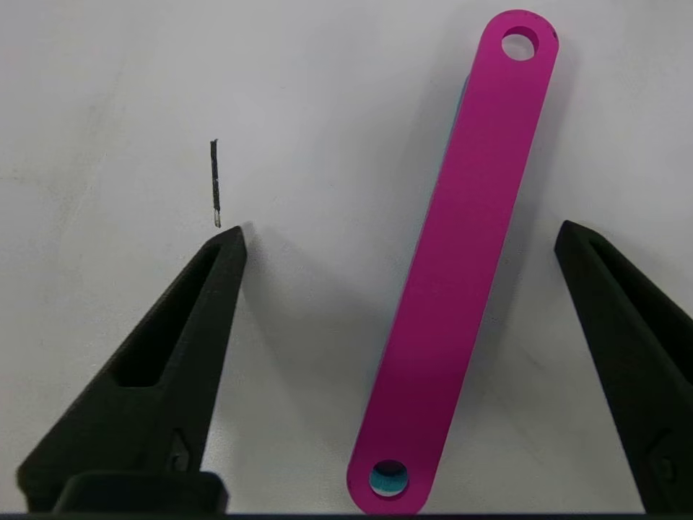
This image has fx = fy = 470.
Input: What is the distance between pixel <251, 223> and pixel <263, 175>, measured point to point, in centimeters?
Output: Close to 1.4 centimeters.
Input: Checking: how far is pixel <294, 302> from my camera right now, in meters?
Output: That's 0.127 meters.
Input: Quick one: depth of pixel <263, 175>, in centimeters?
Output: Pixel <263, 175> sits about 13.2 centimeters away.
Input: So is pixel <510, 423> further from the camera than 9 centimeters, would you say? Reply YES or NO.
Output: YES.
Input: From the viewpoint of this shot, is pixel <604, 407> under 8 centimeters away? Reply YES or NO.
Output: NO.
